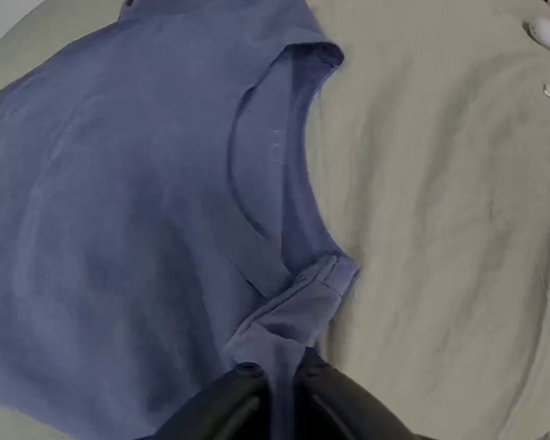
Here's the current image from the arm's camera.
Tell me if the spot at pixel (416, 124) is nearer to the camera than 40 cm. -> yes
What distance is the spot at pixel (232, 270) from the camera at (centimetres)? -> roughly 15.7 cm
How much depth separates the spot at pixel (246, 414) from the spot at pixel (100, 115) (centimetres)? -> roughly 14.4 cm
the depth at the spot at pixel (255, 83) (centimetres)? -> roughly 20.0 cm
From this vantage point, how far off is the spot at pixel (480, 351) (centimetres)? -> roughly 12.0 cm
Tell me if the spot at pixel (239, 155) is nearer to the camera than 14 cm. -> no
